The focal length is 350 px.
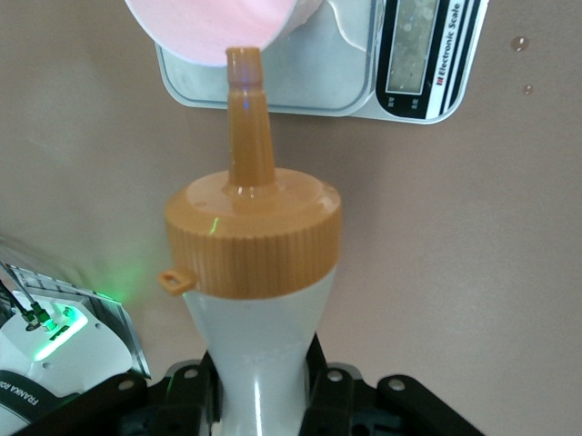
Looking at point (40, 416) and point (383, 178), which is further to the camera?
point (40, 416)

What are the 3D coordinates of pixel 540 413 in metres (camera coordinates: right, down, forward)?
(0.245, 0.193, 0.346)

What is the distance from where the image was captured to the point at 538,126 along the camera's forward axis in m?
0.219

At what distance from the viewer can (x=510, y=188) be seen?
0.802 feet

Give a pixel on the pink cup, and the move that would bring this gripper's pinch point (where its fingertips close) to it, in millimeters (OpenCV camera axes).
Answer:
(222, 28), offset (-21, -144, -9)

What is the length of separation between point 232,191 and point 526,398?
390 millimetres

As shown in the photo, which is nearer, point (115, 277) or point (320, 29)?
point (320, 29)

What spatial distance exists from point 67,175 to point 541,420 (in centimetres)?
56.6

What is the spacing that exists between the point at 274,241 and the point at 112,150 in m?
0.329

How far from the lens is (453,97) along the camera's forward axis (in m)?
0.208

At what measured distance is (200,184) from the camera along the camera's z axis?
10.7 centimetres

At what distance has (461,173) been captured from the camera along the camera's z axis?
0.820 ft

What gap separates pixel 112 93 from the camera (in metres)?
0.315

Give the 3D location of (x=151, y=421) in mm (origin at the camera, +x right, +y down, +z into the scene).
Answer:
(-38, 54, 93)

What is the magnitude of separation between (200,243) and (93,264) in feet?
1.527

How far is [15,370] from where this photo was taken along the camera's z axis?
1.545 feet

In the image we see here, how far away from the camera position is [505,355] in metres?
0.323

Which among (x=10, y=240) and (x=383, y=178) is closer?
(x=383, y=178)
